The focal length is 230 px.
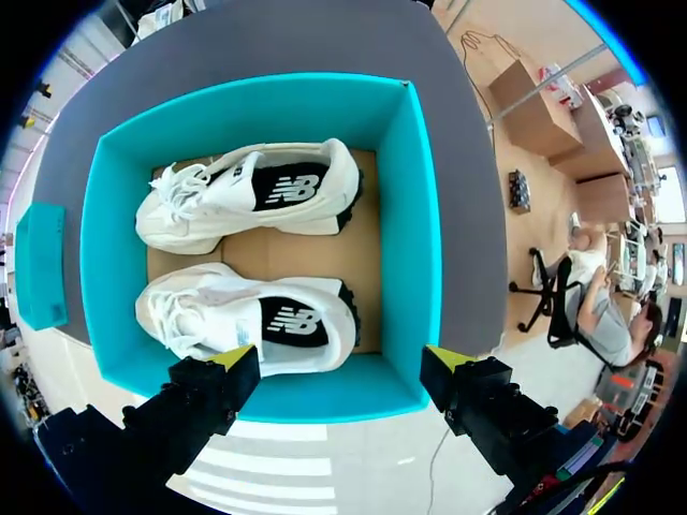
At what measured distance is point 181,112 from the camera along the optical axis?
151mm

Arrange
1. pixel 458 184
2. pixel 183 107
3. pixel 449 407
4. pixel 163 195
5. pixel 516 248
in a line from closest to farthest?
pixel 449 407
pixel 183 107
pixel 163 195
pixel 458 184
pixel 516 248

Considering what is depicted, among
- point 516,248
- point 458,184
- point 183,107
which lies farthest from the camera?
point 516,248

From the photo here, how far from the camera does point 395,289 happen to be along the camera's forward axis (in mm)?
241

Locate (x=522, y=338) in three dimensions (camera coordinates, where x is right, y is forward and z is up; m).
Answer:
(1.311, 1.192, -0.548)

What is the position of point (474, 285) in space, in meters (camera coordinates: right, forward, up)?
(0.212, 0.315, -0.036)

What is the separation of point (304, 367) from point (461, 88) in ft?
1.77

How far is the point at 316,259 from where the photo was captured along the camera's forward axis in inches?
11.13

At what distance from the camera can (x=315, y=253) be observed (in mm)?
282

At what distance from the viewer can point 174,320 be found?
183 mm

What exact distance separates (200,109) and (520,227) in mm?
1691

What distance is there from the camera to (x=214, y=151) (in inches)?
10.08

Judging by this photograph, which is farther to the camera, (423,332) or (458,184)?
(458,184)

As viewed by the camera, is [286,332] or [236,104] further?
[286,332]

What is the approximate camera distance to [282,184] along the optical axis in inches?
9.29

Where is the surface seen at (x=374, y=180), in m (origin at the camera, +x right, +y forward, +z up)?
(0.044, 0.290, 0.110)

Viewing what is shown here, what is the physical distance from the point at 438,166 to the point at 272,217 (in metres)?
0.26

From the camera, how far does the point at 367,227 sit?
11.41 inches

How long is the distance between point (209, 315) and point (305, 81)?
23.0 centimetres

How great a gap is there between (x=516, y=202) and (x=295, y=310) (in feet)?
5.00

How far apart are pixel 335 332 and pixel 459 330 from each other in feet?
0.81

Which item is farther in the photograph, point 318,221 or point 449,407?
point 318,221

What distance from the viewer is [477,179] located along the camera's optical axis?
311 mm
